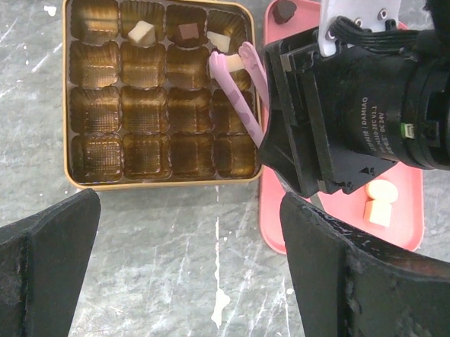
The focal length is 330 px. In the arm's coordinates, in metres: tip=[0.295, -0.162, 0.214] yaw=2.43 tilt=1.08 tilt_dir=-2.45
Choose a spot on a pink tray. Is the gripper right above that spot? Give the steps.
Pink tray: pixel (403, 234)
Where the gripper would land: (137, 204)
Offset right in the image ≈ 0.328 m
Offset up in the image ≈ -0.030 m
Image right, in the arm's axes = (cos(yaw), sin(yaw)) = (cos(2.43), sin(2.43)) = (-0.757, 0.653)
Image up, in the arm's axes = (-sin(yaw), cos(yaw)) = (-0.653, -0.757)
Move = offset right · image right + offset up · image up = 0.328 · (-0.757, 0.653) + (-0.030) · (-0.653, -0.757) = (-0.229, 0.237) m
New position = tip + move = (0.295, -0.162) + (-0.229, 0.237) = (0.066, 0.075) m
Distance to move = √((-0.229)² + 0.237²) = 0.330 m
Lined up (within 0.02 m)? 0.330 ≥ 0.02, so no
